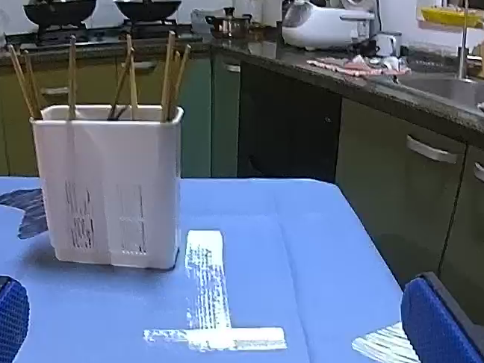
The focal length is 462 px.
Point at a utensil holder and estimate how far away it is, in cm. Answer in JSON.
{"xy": [108, 186], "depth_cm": 43.3}
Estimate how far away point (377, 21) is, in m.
1.63
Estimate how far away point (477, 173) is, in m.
0.70
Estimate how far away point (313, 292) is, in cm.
42.7
